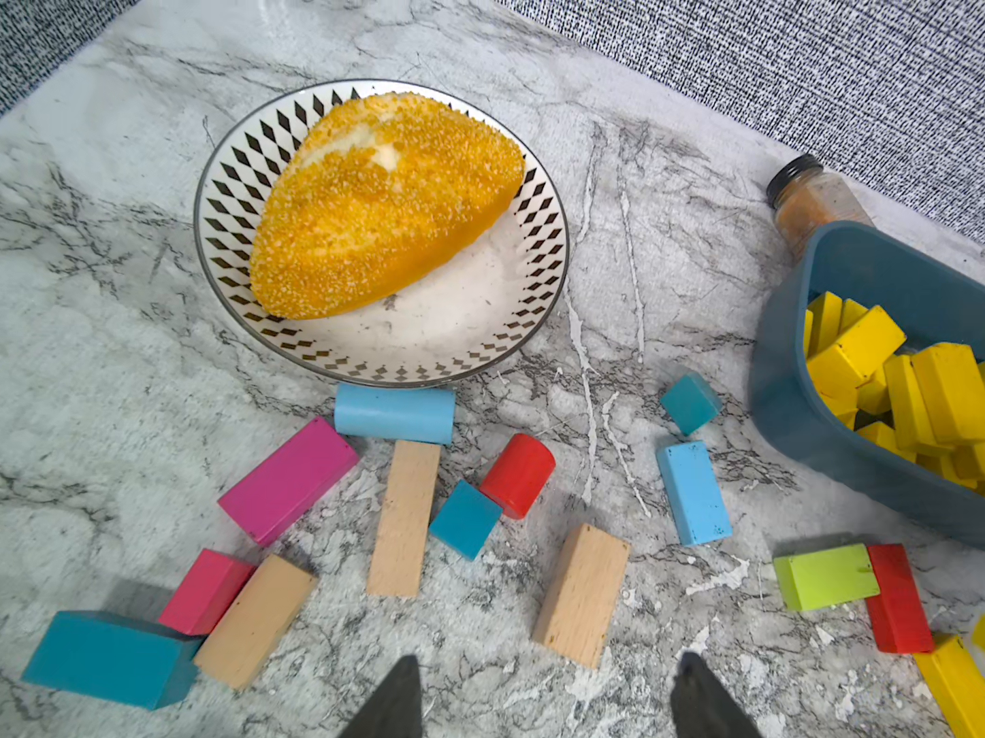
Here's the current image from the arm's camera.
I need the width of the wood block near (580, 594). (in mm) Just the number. 34
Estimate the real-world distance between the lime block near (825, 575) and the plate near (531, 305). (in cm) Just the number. 23.2
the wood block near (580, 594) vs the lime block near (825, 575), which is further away lime block
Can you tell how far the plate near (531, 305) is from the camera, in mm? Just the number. 276
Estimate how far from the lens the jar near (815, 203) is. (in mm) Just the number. 348
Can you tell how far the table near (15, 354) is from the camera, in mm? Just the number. 230
